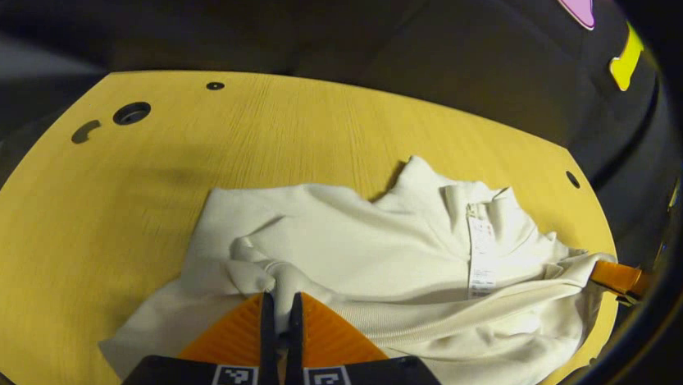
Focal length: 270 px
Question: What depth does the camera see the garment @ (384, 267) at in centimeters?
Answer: Approx. 18.8 centimeters

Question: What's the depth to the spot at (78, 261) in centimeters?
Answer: Approx. 12.0 centimeters

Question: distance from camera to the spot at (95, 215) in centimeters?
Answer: Approx. 14.8 centimeters

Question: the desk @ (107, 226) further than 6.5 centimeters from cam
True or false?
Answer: True

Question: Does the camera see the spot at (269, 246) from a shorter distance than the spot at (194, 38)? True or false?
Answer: True

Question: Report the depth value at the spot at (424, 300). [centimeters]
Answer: Approx. 17.9 centimeters

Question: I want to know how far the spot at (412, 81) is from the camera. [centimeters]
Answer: Approx. 36.6 centimeters

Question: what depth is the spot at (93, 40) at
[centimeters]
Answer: Approx. 18.4 centimeters

